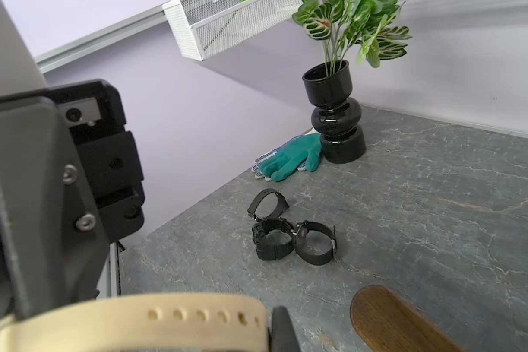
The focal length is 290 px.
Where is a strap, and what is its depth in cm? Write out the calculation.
Location: (307, 226)
Edge pixels: (311, 264), (319, 222)
Apparent size = √((319 - 311)² + (264 - 222)²) = 43 px
True size ≈ 6.7 cm
Distance from the camera = focal length × true size / apparent size = 290 × 6.7 / 43 = 45.2 cm
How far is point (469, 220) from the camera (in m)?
0.397
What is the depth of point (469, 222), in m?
0.396
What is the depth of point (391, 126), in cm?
65.5
